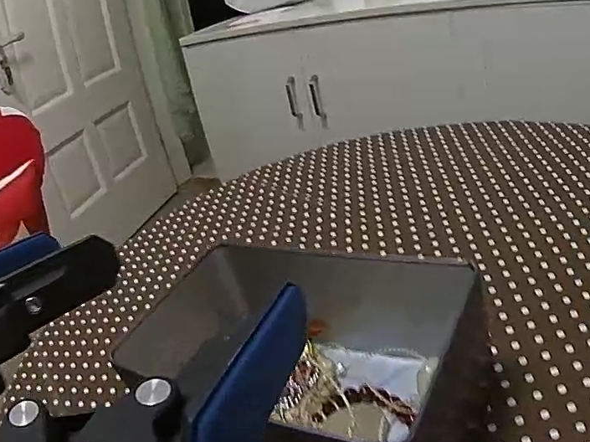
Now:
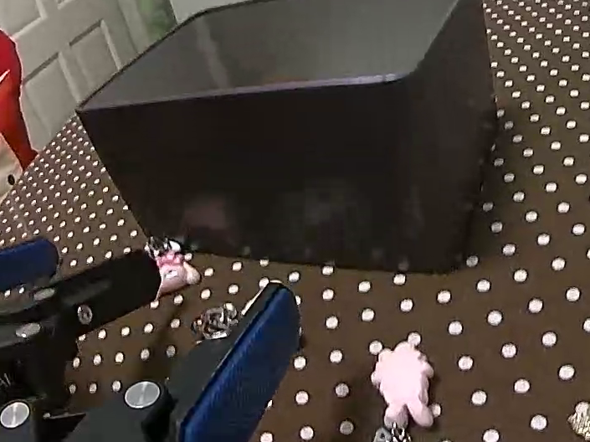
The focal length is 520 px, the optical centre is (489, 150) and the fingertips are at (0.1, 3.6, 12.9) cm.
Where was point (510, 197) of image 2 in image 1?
out of view
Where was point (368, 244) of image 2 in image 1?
out of view
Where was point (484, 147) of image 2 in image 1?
[481, 408]
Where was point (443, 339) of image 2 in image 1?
out of view
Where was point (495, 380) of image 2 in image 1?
out of view
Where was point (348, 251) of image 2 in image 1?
out of view
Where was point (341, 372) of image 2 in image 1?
out of view
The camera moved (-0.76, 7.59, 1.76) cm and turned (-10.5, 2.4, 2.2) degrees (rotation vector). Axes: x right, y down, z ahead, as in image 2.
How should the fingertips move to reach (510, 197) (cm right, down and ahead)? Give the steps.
Same point in image 1: out of view, so can't triangulate
Depth by eye ≈ 18.2 cm
Right of the camera = (x - centre x) * depth / focal length = (510 - 489) * 18.2 / 520 = 0.7 cm
Down from the camera = (y - centre y) * depth / focal length = (197 - 150) * 18.2 / 520 = 1.6 cm
Offset = (right, down, depth) - fingertips = (0.7, 1.6, 18.2) - (0.1, 3.6, 12.9) = (0.6, -2.0, 5.3) cm
Would the fingertips close on that exact spot? no
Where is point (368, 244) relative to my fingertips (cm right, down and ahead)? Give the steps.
Same point in image 1: out of view, so can't triangulate
Depth by eye ≈ 15.4 cm
Right of the camera = (x - centre x) * depth / focal length = (368 - 489) * 15.4 / 520 = -3.6 cm
Down from the camera = (y - centre y) * depth / focal length = (244 - 150) * 15.4 / 520 = 2.8 cm
Offset = (right, down, depth) - fingertips = (-3.6, 2.8, 15.4) - (0.1, 3.6, 12.9) = (-3.7, -0.8, 2.5) cm
Would the fingertips close on that exact spot? no
